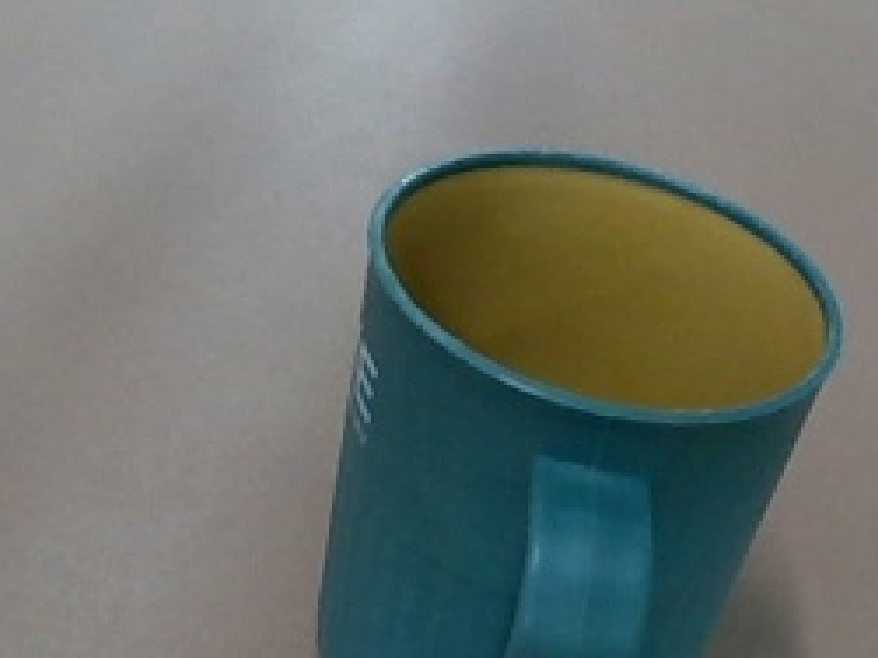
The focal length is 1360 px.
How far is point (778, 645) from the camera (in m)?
0.295
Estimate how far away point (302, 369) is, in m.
0.345
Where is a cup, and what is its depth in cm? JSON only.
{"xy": [599, 351], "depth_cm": 27.1}
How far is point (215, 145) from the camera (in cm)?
43.3
